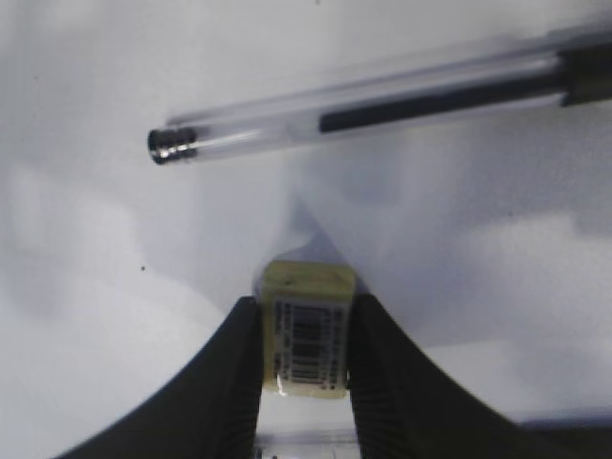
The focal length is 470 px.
Input: How far should the jaws open to grab the small yellowish eraser?
Output: 0.020 m
Input: What's the distance from my viewpoint to the small yellowish eraser?
Output: 0.105 m
Input: Guess the length of the small yellowish eraser.
Output: 0.032 m
